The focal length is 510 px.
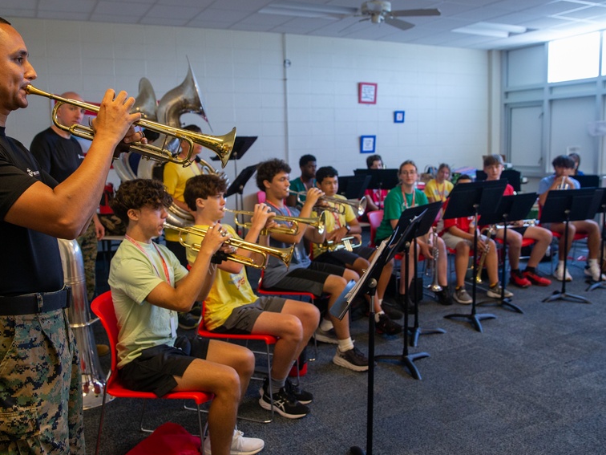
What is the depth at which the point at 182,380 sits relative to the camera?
2132 mm

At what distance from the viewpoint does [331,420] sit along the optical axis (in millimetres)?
2823

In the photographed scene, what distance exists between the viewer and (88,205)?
1221 millimetres

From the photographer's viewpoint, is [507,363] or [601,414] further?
[507,363]

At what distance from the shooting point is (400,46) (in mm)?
8819

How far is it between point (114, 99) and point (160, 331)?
4.23 feet

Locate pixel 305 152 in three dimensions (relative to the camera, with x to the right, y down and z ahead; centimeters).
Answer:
(2, -119, 805)

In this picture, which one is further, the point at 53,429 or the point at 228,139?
the point at 228,139

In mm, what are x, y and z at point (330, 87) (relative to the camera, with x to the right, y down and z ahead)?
(435, -2251, 8204)

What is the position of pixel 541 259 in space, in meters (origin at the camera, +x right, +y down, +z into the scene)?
(2.64, 0.35, 5.91)

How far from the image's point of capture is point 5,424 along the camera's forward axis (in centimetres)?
130

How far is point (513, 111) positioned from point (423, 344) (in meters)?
7.62

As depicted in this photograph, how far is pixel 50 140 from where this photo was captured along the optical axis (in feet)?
11.2

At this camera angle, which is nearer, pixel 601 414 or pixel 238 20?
pixel 601 414

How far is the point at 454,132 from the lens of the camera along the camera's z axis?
9757mm

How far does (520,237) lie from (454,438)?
323 centimetres

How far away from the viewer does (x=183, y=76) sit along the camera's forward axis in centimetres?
698

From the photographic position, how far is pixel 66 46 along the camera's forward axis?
617 centimetres

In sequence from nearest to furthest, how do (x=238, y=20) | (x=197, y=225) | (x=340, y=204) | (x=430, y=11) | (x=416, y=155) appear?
(x=197, y=225), (x=340, y=204), (x=430, y=11), (x=238, y=20), (x=416, y=155)

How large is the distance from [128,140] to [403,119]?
7.83m

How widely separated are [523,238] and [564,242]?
41 centimetres

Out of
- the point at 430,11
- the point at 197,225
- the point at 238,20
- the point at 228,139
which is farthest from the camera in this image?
the point at 238,20

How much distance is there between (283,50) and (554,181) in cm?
416
